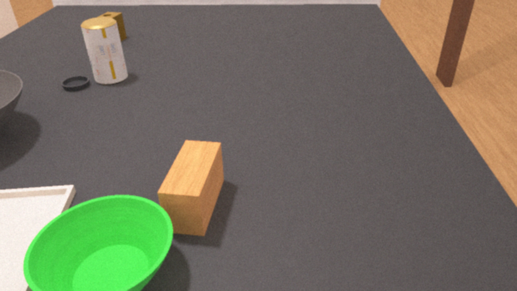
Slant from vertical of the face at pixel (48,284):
31°
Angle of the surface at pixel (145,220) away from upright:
30°
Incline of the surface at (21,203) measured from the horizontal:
0°
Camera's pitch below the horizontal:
34°
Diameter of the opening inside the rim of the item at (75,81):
2 inches
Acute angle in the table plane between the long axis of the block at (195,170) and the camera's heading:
9°
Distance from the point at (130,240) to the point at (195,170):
4 inches
